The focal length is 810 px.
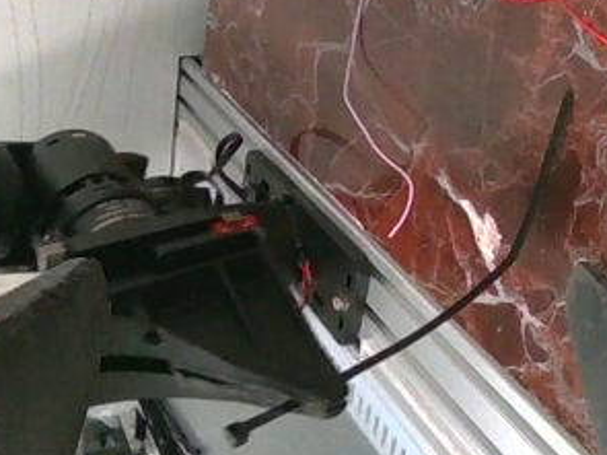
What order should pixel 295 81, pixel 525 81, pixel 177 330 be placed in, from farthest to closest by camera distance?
pixel 295 81
pixel 525 81
pixel 177 330

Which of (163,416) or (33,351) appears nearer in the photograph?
(33,351)

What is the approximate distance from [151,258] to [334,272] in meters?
0.241

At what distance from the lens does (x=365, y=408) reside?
1.827 ft

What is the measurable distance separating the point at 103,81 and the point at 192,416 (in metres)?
0.379

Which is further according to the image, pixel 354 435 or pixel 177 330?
pixel 354 435

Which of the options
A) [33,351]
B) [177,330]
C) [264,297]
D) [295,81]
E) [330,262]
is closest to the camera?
[33,351]

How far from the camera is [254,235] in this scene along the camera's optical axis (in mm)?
355

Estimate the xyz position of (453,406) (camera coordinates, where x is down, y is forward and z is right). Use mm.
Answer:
(102, 466, 86)

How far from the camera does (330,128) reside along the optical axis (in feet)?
1.873

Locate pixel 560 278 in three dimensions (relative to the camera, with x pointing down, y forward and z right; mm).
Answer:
(24, 380, 122)

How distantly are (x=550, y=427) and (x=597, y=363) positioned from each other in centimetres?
28.4

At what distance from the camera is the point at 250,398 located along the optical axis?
0.326 meters

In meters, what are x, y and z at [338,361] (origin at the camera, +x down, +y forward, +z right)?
(0.094, 0.580, 0.025)

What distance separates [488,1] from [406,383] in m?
0.239

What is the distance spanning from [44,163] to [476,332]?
0.791ft

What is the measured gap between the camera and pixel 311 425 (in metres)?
0.640

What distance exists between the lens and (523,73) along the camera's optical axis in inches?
15.22

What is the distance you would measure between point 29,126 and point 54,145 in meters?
0.470

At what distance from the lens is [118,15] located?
2.641ft

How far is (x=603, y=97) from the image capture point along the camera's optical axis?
13.51 inches

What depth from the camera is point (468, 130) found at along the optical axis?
430mm
